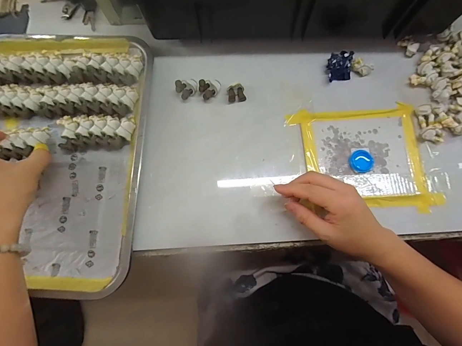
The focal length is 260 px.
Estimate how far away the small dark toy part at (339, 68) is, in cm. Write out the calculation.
Endpoints: (341, 50), (341, 80)
Physical span: about 4.3 cm
Span in the image = 80 - 50 = 30 px
Distance from the camera = focal length * physical span / span in the image = 260 * 4.3 / 30 = 37.3 cm
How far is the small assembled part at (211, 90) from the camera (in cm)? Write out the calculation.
Endpoints: (198, 88), (220, 88)
Physical span: about 3.1 cm
Span in the image = 220 - 198 = 22 px
Distance from the camera = focal length * physical span / span in the image = 260 * 3.1 / 22 = 36.6 cm
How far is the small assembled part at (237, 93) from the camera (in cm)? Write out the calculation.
Endpoints: (237, 83), (239, 102)
Physical span: about 2.7 cm
Span in the image = sqrt((239 - 237)^2 + (102 - 83)^2) = 19 px
Distance from the camera = focal length * physical span / span in the image = 260 * 2.7 / 19 = 36.9 cm
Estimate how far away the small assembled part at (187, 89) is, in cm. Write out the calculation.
Endpoints: (175, 89), (196, 89)
Physical span: about 3.0 cm
Span in the image = 196 - 175 = 21 px
Distance from the camera = focal length * physical span / span in the image = 260 * 3.0 / 21 = 37.1 cm
